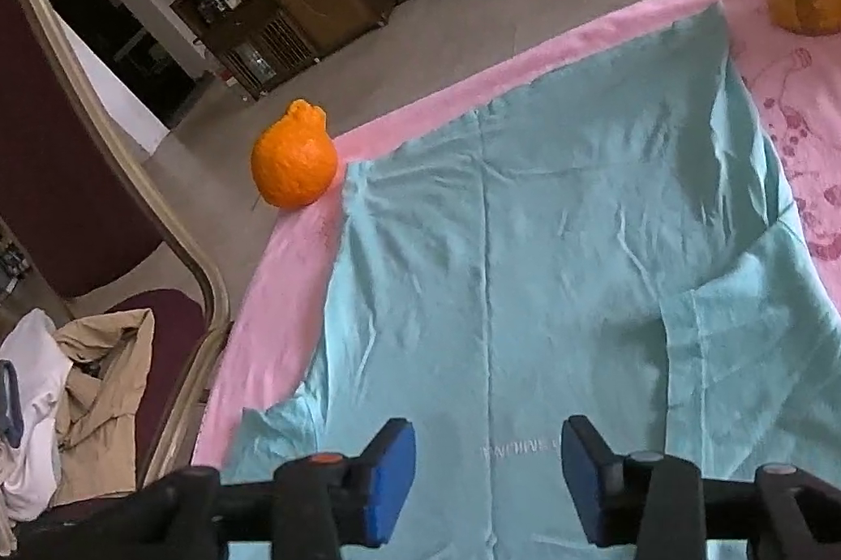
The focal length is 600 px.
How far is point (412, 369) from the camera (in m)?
0.402
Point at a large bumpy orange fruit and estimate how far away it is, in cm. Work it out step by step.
Location: (293, 158)
Edges: (262, 196), (325, 129)
Size in the image = √((325 − 262)² + (196 − 129)²) = 92 px
Actual size ≈ 9.9 cm
Depth = focal length × actual size / size in the image = 600 × 9.9 / 92 = 64.6 cm
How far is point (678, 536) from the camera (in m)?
0.070
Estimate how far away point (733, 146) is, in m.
0.363
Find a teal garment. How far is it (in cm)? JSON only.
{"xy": [594, 245], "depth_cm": 38.4}
